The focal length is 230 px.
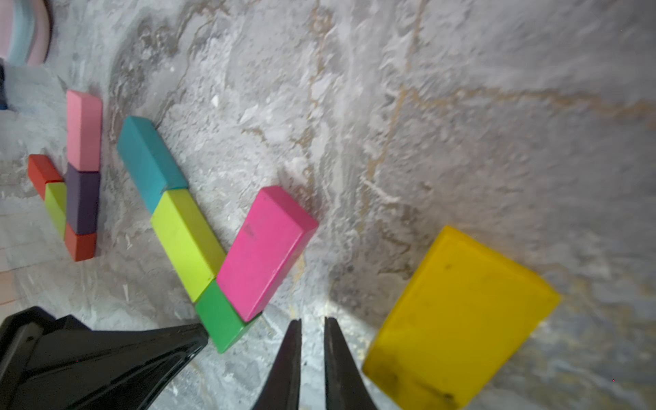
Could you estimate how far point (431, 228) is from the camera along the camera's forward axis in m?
0.086

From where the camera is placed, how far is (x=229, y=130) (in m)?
0.131

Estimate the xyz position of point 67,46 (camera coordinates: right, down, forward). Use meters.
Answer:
(-0.246, -0.144, 0.226)

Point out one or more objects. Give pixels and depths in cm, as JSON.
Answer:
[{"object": "teal brick", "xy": [149, 159], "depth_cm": 14.7}, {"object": "loose yellow brick", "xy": [458, 319], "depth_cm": 7.1}, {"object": "lime brick", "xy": [189, 245], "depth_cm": 13.5}, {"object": "green cube", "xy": [221, 319], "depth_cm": 12.7}, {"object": "magenta brick", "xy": [265, 248], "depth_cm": 10.6}]

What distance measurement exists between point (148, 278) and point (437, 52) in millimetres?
243

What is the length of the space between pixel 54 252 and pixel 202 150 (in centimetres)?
34.8

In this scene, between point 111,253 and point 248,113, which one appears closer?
point 248,113

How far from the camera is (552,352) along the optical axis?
73mm

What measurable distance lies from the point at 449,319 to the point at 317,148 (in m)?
0.078

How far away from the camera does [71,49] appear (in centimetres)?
22.1

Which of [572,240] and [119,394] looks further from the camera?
[119,394]

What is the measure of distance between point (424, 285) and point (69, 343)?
177 millimetres

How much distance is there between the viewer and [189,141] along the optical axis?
0.149 m

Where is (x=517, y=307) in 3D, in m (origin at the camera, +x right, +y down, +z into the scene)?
(0.056, 0.027, 0.064)

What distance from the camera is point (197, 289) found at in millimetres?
135

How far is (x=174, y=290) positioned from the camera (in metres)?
0.176

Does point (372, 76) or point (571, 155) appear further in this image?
point (372, 76)

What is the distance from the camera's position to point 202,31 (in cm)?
13.3
